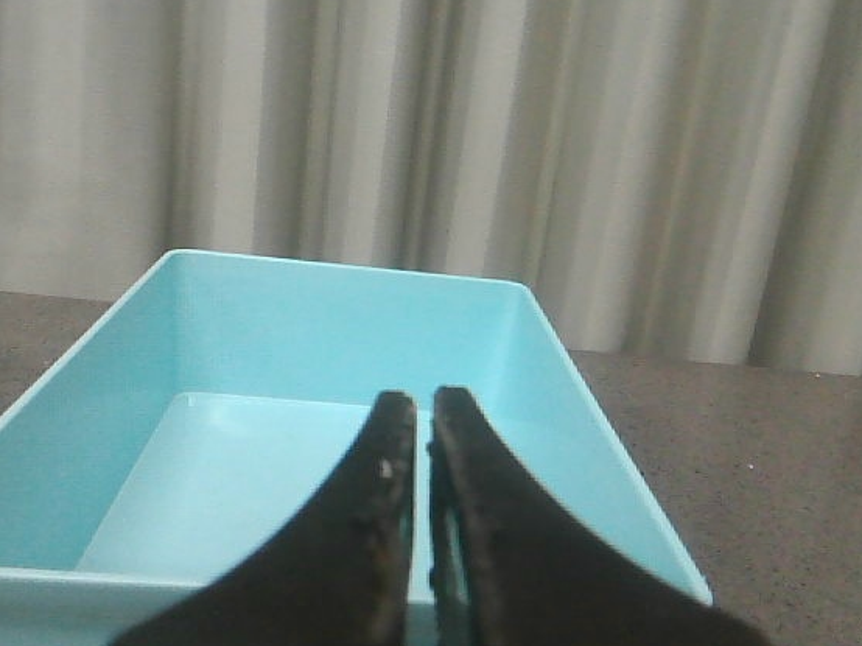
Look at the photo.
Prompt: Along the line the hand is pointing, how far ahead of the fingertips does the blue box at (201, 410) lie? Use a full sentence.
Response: For the fingertips to be even with the blue box at (201, 410), the arm must advance 13.4 inches.

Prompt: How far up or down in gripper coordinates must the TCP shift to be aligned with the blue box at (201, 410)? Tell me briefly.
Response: Shift 7.6 inches down.

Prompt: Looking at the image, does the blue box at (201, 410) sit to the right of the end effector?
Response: No

